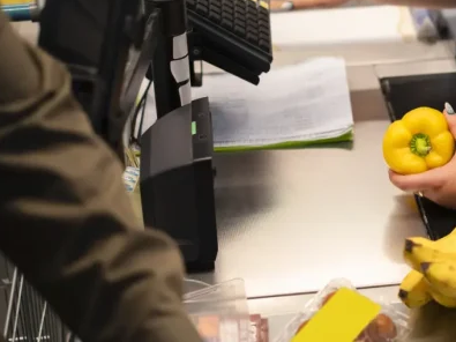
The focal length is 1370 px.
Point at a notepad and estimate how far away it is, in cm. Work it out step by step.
Pixel: (277, 106)
Edge pixels: (146, 118), (349, 99)
Span in the image = √((349 - 146)² + (118 - 99)²) = 204 px
True span ≈ 27.7 cm
Depth = focal length · true span / span in the image = 1370 · 27.7 / 204 = 186.0 cm
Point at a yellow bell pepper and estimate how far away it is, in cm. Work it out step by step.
Pixel: (418, 142)
Edge pixels: (383, 157), (448, 127)
Span in the image = √((448 - 383)² + (157 - 127)²) = 72 px
True span ≈ 8.6 cm
Depth = focal length · true span / span in the image = 1370 · 8.6 / 72 = 163.6 cm
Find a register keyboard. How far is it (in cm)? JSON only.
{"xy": [224, 13], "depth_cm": 173.4}
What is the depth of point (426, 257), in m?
1.445
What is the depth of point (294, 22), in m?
2.116
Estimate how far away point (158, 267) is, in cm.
110.3
